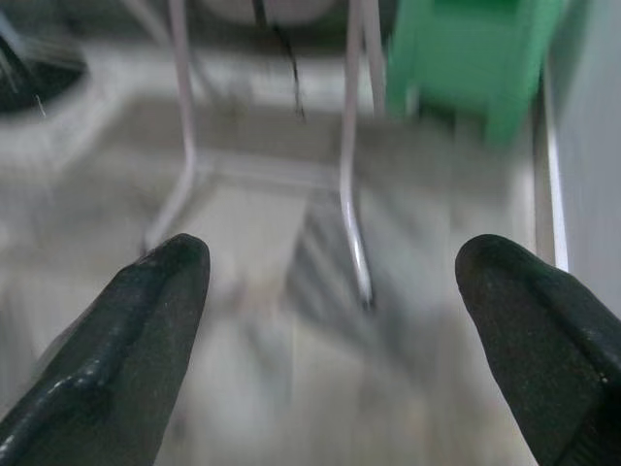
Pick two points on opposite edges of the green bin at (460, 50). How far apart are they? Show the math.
Actual size ≈ 33.9 cm
Opposite edges: (393, 31), (538, 72)
Size in pixels = √((538 - 393)² + (72 - 31)²) = 151 px
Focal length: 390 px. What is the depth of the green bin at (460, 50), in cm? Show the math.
Depth = focal length × actual size / size in pixels = 390 × 33.9 / 151 = 87.6 cm
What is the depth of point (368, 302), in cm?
78.1
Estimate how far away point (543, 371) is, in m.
0.068
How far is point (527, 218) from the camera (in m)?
0.826
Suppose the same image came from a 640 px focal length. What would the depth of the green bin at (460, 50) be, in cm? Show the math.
Depth = focal length × actual size / size in pixels = 640 × 33.9 / 151 = 143.7 cm
